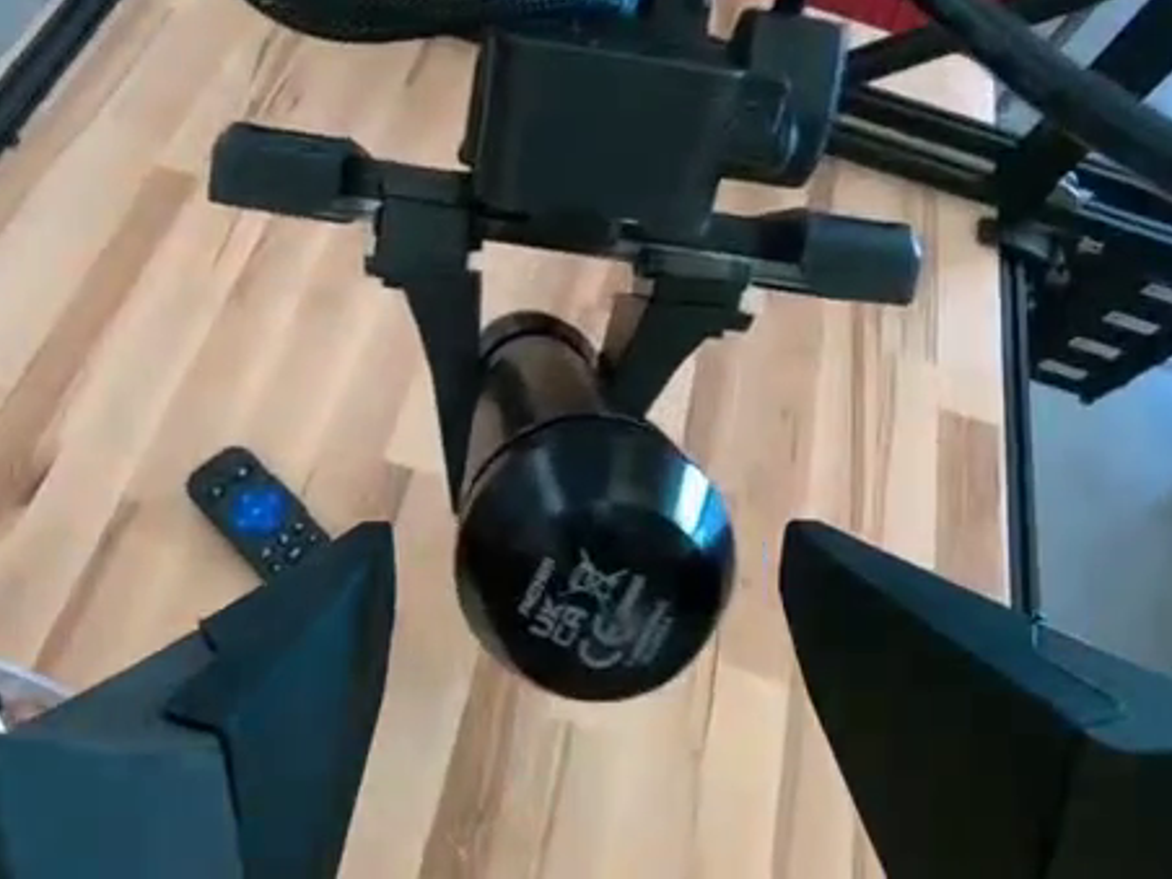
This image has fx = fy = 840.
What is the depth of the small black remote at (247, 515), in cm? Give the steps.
True size ≈ 4.1 cm
Edges: (224, 535), (284, 485)
Size in the image = √((284 - 224)² + (535 - 485)²) = 78 px
Depth = focal length · true size / size in the image = 840 · 4.1 / 78 = 44.2 cm
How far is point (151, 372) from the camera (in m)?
0.509
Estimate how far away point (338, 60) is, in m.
0.662
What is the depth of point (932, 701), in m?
0.075
